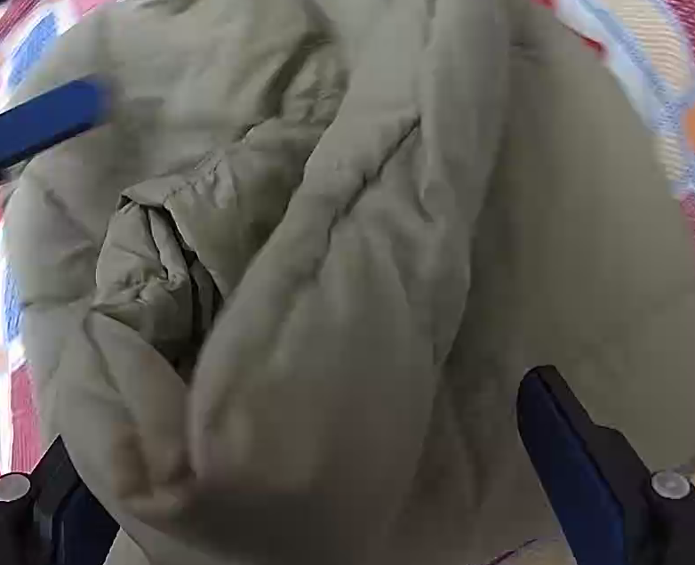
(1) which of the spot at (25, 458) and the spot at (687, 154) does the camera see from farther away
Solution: The spot at (25, 458).
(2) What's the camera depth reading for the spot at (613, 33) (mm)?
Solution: 204 millimetres.
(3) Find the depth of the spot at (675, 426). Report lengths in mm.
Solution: 154 millimetres.
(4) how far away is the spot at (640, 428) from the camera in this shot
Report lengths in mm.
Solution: 155 millimetres.
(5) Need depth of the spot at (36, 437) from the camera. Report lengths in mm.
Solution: 385 millimetres.
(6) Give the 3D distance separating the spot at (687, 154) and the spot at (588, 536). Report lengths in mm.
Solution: 174 millimetres.
